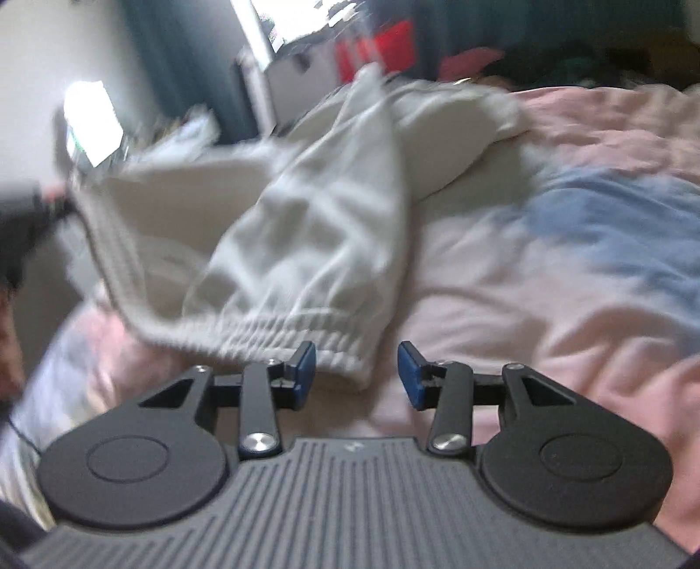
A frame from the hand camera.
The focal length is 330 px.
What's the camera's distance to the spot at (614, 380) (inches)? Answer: 4.8
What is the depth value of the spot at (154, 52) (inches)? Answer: 53.8
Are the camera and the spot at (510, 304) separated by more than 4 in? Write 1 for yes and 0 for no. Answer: 1
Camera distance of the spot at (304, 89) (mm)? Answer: 1522
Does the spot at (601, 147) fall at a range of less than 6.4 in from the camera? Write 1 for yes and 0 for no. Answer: 0
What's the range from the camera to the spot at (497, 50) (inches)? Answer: 41.3
